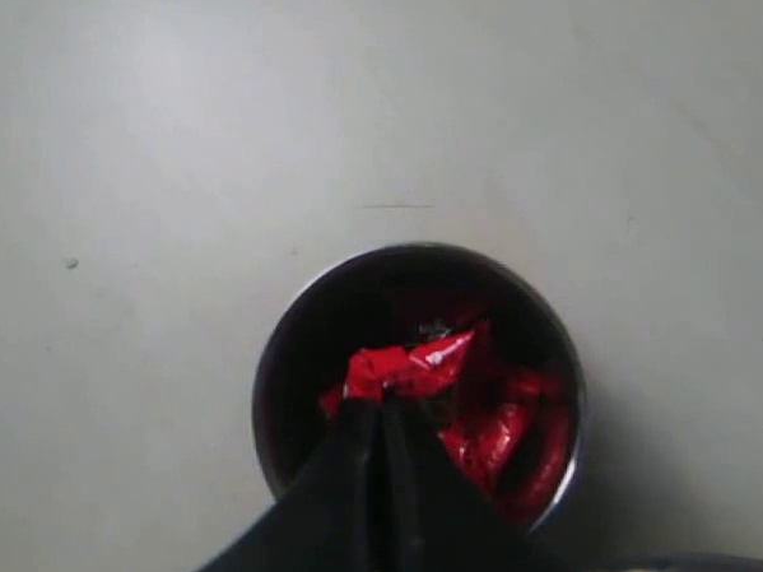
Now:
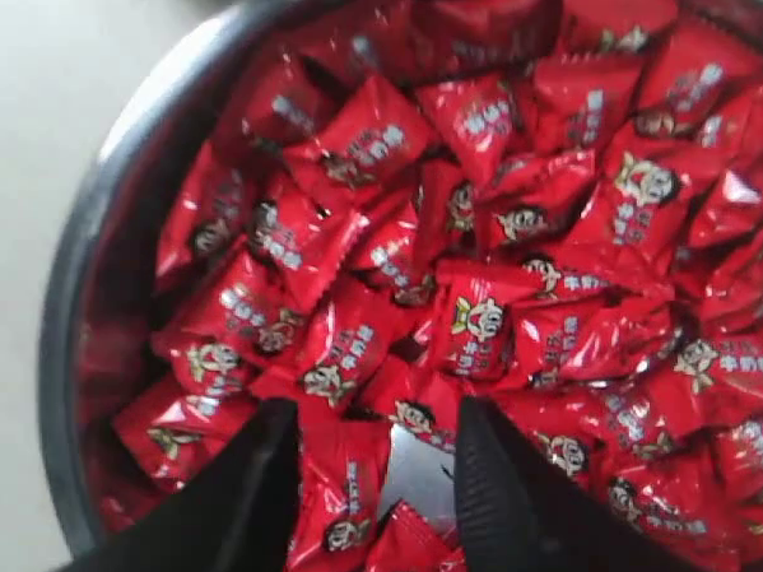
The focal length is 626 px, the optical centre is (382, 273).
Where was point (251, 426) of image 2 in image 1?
on the gripper
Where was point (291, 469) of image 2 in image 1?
on the gripper
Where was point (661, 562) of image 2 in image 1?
on the gripper
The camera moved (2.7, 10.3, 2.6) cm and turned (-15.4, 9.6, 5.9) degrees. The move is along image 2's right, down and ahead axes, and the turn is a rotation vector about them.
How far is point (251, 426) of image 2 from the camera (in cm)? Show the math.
Match in image 1: it moves with the camera, so can't triangulate
Depth ≈ 10.1 cm
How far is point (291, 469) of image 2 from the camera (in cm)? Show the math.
Match in image 1: it moves with the camera, so can't triangulate
Depth ≈ 10.5 cm
